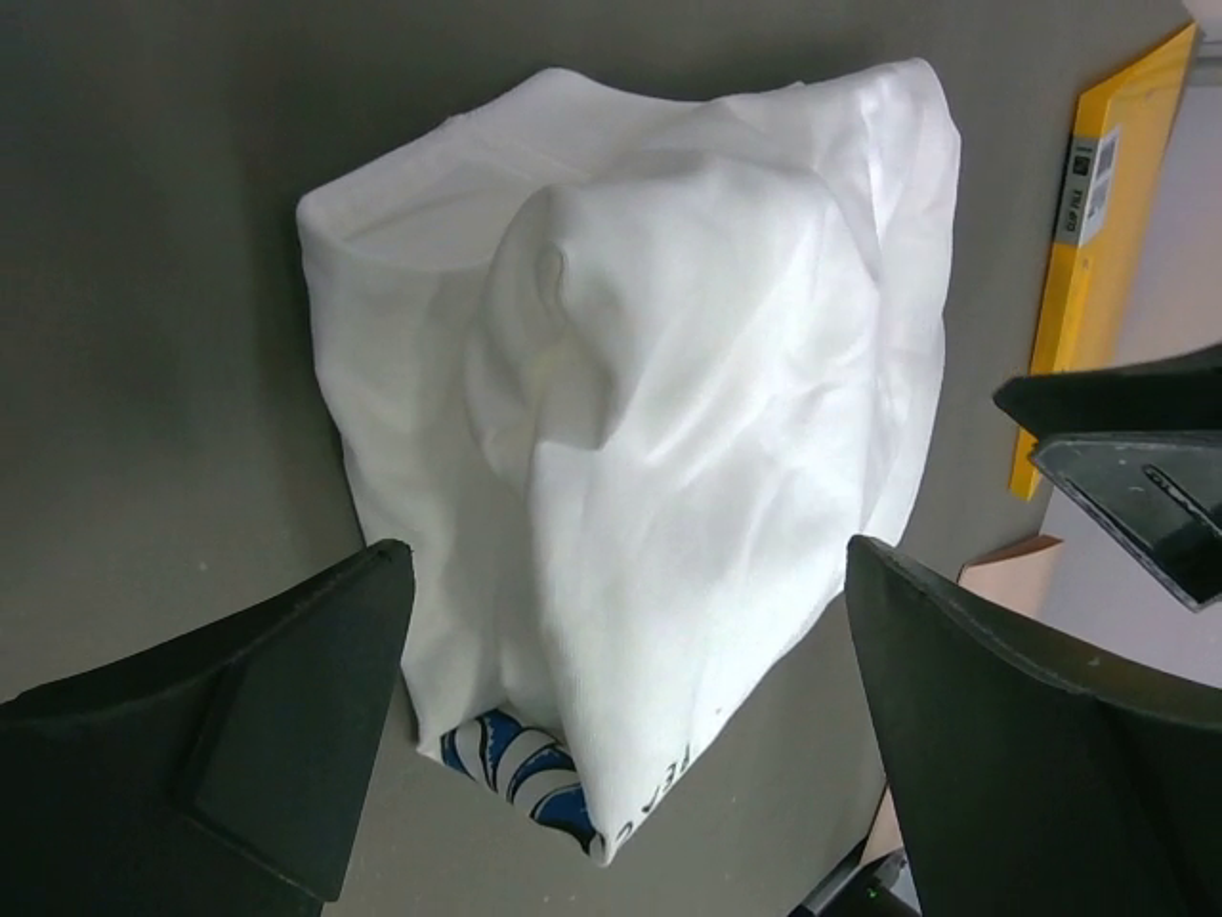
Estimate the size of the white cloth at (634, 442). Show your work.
Physical size ≈ 19.5 cm
Edges: (625, 94), (645, 814)
Apparent size = √((645 - 625)² + (814 - 94)²) = 720 px
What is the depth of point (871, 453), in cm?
26.5
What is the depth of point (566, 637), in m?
0.162
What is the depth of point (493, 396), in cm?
16.2
